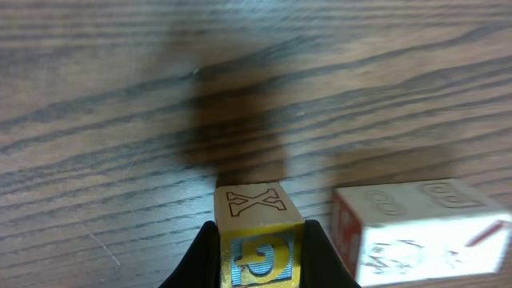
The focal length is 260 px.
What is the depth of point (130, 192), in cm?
11.2
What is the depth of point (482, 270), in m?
0.106
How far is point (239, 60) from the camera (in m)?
0.098
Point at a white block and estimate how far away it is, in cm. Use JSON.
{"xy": [418, 230], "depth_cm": 9.6}
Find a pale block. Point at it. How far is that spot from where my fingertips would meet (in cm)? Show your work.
Where the fingertips would meet: pixel (254, 236), depth: about 9.5 cm
Pale block: pixel (258, 218), depth: about 8.9 cm
Forward = object depth - fingertip depth = 8.9 - 9.5 = -0.6 cm
Right of the fingertips: about 0.2 cm
Down from the fingertips: about -0.8 cm
Total distance = sqrt(forward^2 + right^2 + down^2) = sqrt((-0.6)^2 + 0.2^2 + (-0.8)^2) = 1.0 cm
